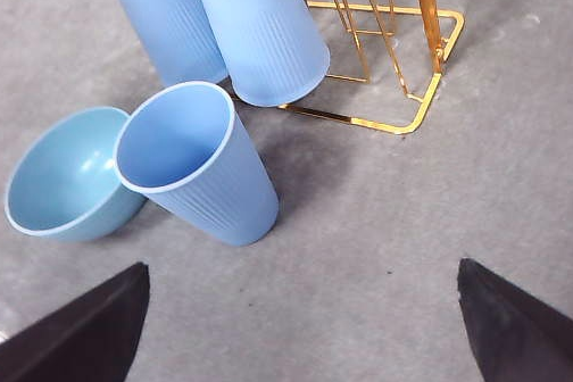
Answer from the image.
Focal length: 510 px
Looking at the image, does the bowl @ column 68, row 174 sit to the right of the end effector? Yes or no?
No.

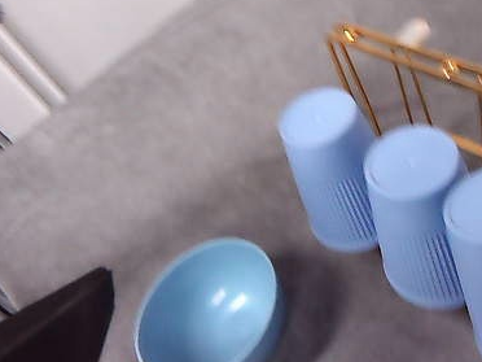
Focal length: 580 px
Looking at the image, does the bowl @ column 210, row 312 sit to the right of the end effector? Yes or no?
No.

